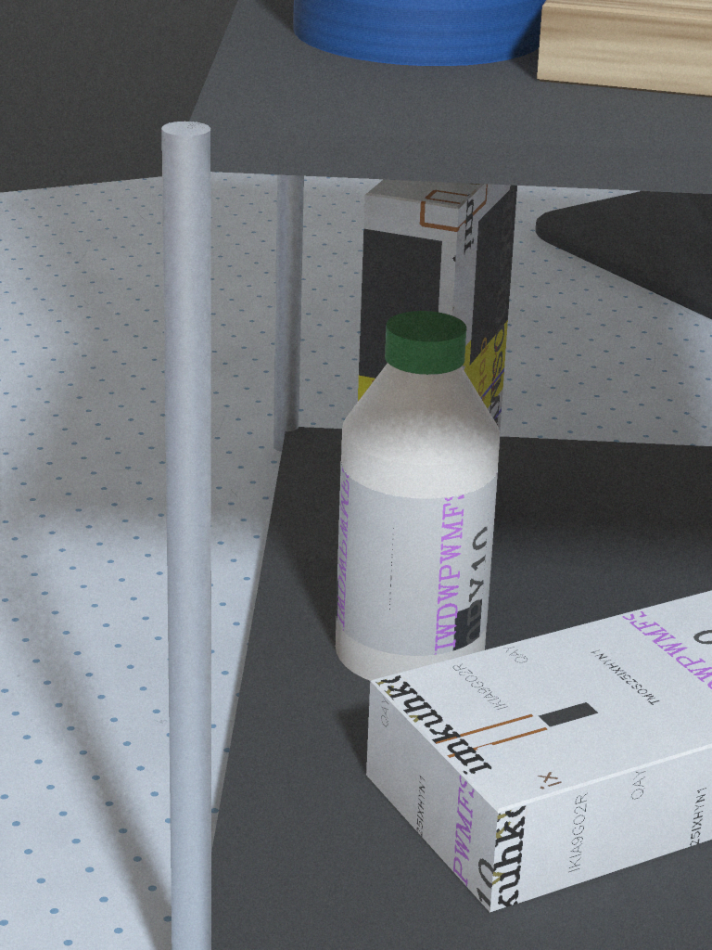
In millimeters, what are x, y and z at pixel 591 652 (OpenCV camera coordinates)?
(86, 65, 730)

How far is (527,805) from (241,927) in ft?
0.33

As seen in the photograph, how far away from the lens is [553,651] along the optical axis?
0.73m

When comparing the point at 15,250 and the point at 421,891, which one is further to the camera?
the point at 15,250

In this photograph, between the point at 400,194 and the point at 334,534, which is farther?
the point at 334,534

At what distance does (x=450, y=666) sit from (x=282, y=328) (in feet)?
0.94

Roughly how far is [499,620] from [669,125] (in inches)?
13.37

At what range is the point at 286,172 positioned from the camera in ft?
1.69

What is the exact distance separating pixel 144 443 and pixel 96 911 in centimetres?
35.9

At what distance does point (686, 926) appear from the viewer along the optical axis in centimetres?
66.0

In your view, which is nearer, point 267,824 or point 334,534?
point 267,824

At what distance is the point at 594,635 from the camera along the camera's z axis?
74.2 cm

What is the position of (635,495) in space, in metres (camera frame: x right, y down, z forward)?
(0.130, 0.010, 0.935)

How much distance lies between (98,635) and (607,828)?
0.834ft

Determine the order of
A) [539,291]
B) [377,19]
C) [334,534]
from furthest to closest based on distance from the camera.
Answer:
1. [539,291]
2. [334,534]
3. [377,19]

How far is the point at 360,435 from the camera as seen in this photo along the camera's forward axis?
75.0 cm

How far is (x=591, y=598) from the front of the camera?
849 millimetres

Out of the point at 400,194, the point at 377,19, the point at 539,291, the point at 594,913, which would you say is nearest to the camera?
the point at 377,19

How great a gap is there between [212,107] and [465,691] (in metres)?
0.26

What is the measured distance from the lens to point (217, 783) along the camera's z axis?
0.74m

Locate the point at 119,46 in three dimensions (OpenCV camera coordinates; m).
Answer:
(-0.503, -0.909, 4.262)

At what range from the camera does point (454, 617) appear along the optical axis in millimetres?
772

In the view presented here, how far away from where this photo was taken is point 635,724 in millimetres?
690
